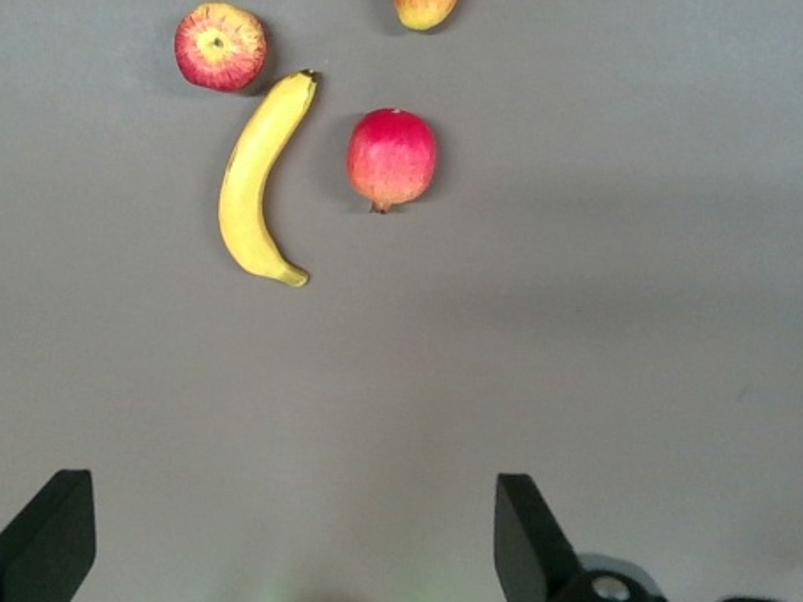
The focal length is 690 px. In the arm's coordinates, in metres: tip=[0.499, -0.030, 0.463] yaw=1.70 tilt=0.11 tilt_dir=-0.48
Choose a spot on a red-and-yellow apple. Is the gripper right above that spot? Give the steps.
Red-and-yellow apple: at (219, 39)
Spot straight below the gripper: (358, 225)
Gap right in the image ≈ -0.105 m
Gap up in the image ≈ 0.160 m
Image right, in the arm's axes = (cos(yaw), sin(yaw)) = (cos(1.70), sin(1.70)) = (-0.129, 0.992)
Image up, in the arm's axes = (-sin(yaw), cos(yaw)) = (-0.992, -0.129)
Move = gap right × image right + gap up × image up = -0.105 × (-0.129, 0.992) + 0.160 × (-0.992, -0.129) = (-0.145, -0.125) m
New position = tip + move = (0.499, -0.030) + (-0.145, -0.125) = (0.354, -0.155) m
Length of the move = √((-0.145)² + (-0.125)²) = 0.191 m
Lined up (within 0.02 m)? 0.191 ≥ 0.02, so no
